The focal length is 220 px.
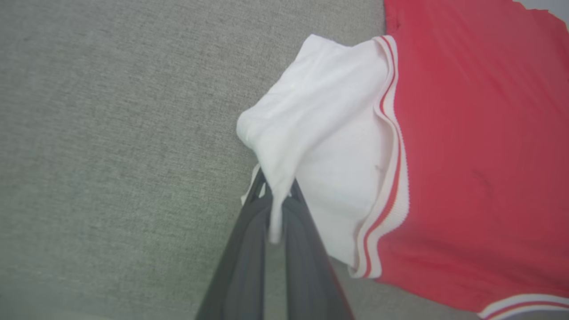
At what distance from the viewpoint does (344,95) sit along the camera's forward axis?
0.503 ft

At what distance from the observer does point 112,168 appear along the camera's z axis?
13.0 cm

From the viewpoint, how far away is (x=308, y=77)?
0.510ft

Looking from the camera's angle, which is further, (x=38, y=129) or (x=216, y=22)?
(x=216, y=22)

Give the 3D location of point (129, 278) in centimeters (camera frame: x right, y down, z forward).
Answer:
(-8.8, 7.2, 12.1)

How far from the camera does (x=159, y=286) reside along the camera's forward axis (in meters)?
0.12

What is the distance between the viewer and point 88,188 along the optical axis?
0.13 meters

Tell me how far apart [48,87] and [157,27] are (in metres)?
0.08

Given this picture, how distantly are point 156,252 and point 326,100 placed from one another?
0.468ft

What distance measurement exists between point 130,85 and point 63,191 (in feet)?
0.25

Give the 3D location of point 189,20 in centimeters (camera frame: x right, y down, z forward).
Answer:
(-7.2, -10.2, 16.5)

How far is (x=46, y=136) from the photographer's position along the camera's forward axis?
0.423 ft

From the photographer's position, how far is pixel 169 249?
127 millimetres

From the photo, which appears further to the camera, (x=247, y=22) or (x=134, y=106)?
(x=247, y=22)

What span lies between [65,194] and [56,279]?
0.157ft

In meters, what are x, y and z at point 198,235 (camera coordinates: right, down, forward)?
(-0.051, 0.050, 0.131)

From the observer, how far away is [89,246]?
0.396ft

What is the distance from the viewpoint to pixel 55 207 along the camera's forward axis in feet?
0.40

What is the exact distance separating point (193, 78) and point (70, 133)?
0.08 meters

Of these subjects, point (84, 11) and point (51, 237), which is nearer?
point (51, 237)

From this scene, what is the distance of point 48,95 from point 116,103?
4.6cm
